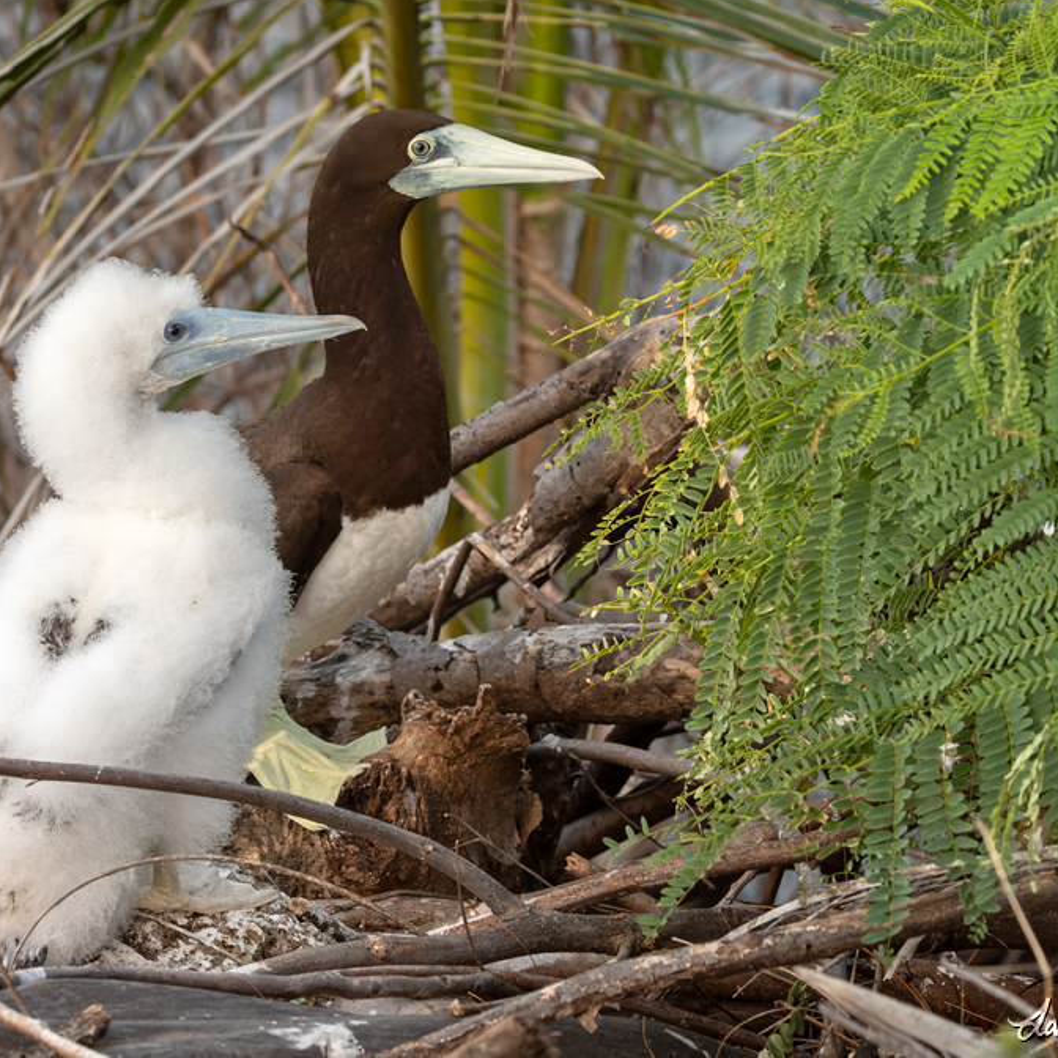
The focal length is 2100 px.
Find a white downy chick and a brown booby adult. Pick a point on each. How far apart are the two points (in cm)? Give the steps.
White downy chick: pixel (110, 619), depth ≈ 117.3 cm
Brown booby adult: pixel (380, 375), depth ≈ 158.9 cm
Gap in the image plane ≈ 21.1 cm
Depth gap = 158.9 - 117.3 = 41.6 cm
Total distance = √(gap in the image plane² + depth gap²) = √(21.1² + 41.6²) = 46.6 cm
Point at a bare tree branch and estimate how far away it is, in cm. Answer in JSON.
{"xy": [493, 665], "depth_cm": 150.9}
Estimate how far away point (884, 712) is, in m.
1.022
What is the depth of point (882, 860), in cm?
100.7
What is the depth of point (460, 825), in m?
1.409
